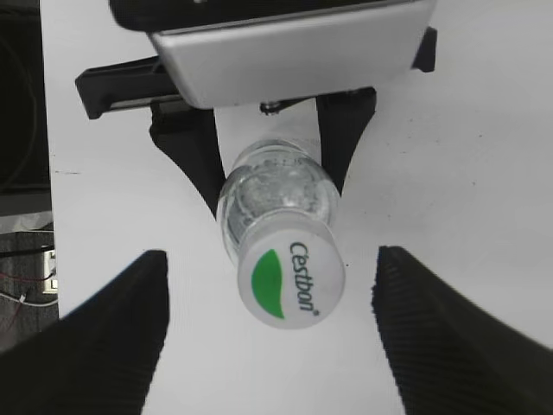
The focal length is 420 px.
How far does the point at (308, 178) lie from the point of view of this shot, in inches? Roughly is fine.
The point at (308, 178) sits about 7 in away.

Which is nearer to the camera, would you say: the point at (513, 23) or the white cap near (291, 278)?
The white cap near (291, 278) is closest.

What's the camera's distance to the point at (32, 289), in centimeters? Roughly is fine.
The depth is 101 cm.

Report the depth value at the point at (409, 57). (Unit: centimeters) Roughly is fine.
About 11 cm from the camera.

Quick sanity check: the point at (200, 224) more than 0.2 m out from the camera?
yes

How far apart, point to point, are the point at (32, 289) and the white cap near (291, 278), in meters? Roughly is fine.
About 1.08 m apart.

